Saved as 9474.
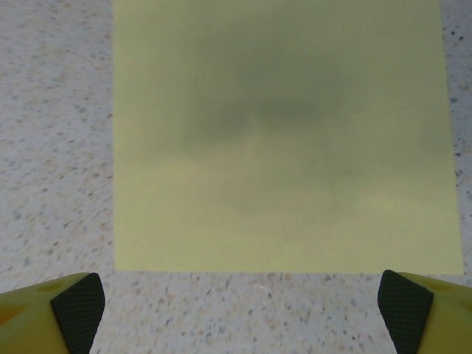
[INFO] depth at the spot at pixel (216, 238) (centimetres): 17.1
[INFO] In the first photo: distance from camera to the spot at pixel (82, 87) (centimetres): 19.6
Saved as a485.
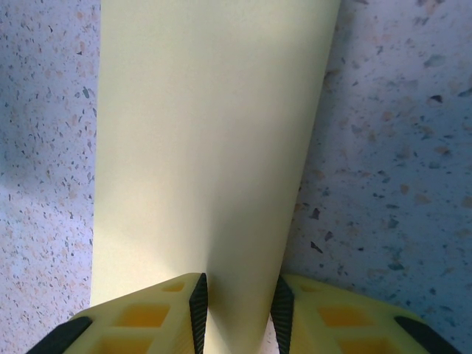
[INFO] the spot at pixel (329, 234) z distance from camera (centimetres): 8.2
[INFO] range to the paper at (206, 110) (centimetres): 9.4
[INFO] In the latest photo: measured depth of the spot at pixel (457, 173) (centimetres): 6.5
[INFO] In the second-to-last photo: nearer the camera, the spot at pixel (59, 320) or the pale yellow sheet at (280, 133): spot at pixel (59, 320)
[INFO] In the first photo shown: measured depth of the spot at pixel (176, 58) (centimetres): 18.3
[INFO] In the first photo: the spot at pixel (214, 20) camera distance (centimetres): 18.0
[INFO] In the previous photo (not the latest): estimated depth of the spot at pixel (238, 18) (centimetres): 17.7
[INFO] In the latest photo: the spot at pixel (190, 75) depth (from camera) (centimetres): 9.4
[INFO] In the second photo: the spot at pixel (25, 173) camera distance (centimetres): 15.6
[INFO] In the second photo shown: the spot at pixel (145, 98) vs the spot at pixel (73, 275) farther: spot at pixel (73, 275)
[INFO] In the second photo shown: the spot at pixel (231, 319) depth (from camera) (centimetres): 10.1
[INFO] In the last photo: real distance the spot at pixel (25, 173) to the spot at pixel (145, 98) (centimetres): 10.0
